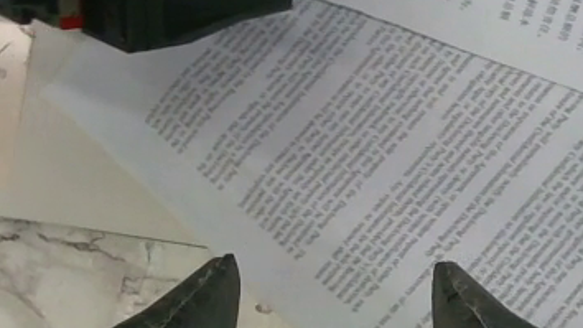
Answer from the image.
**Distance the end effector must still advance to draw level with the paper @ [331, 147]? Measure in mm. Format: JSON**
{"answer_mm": 121}

